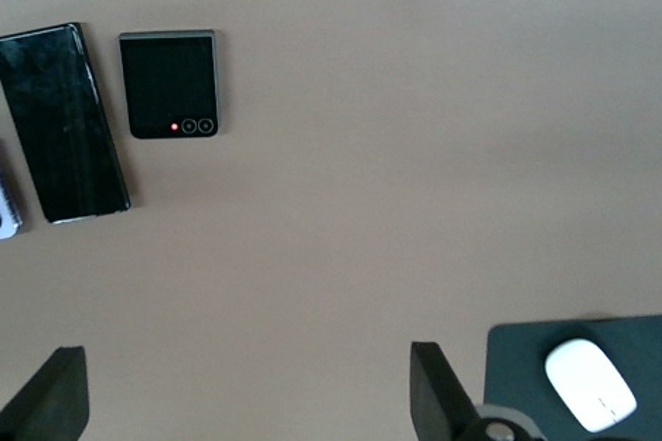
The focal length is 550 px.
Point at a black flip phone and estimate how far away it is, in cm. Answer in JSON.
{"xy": [44, 67], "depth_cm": 42.6}
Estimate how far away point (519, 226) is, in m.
0.486
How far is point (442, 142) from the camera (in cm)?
46.0
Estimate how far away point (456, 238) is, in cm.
48.7
